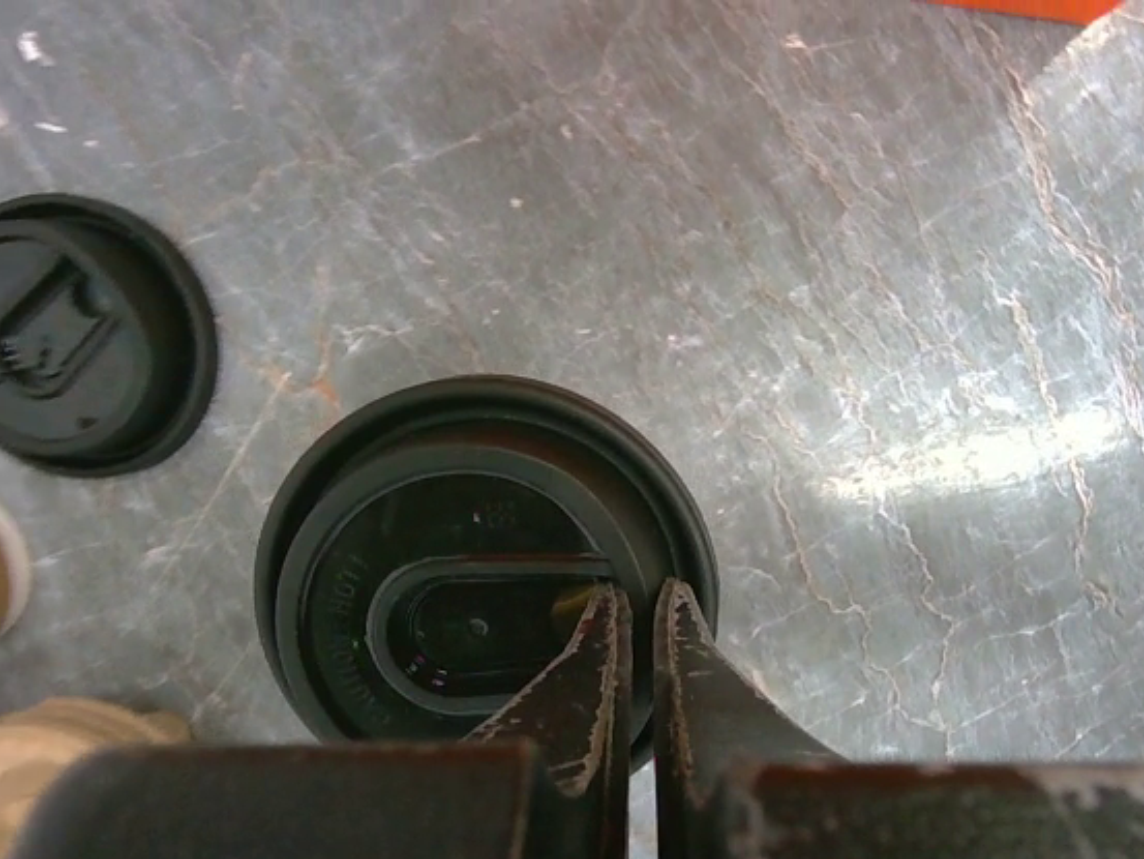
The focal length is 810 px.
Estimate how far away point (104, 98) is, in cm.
25.0
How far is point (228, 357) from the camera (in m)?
0.263
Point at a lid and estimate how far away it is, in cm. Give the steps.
Pixel: (100, 346)
Endpoints: (100, 203), (100, 475)
Apparent size = 475 - 203 = 272 px
Physical size ≈ 8.5 cm
Depth = focal length * physical size / apparent size = 810 * 8.5 / 272 = 25.3 cm
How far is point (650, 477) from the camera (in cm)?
15.2
